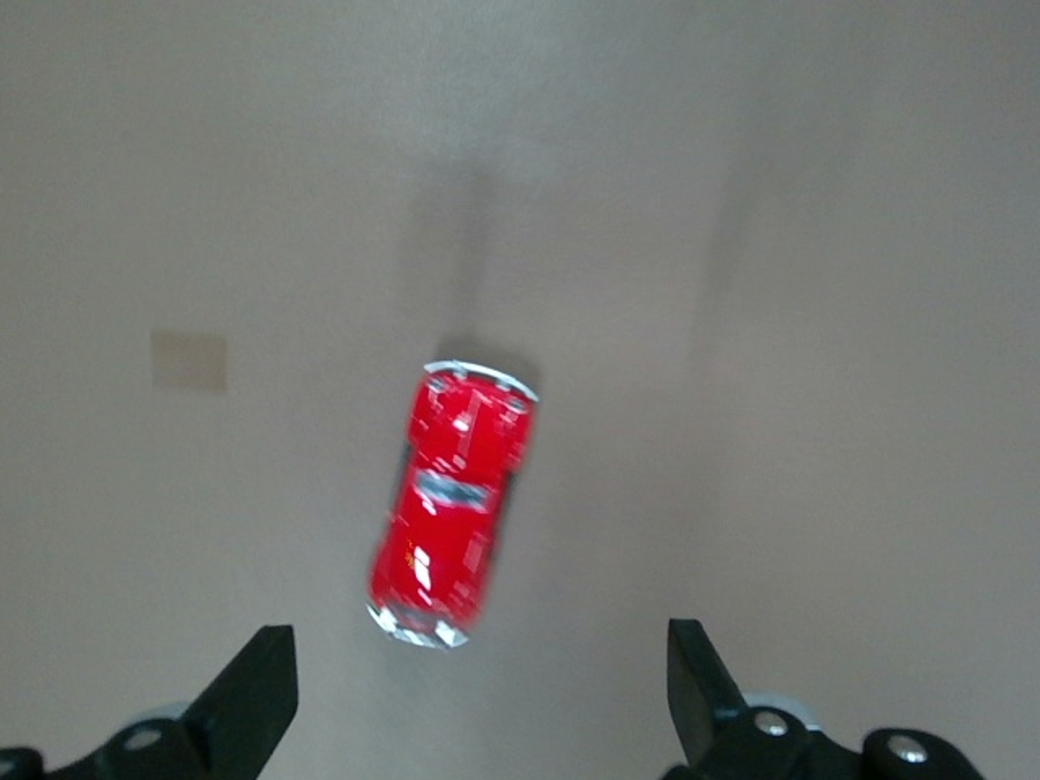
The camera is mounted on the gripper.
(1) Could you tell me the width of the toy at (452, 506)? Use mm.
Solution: 39 mm
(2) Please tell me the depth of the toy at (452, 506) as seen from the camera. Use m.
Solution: 0.230 m
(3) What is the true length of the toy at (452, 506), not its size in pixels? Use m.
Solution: 0.111 m
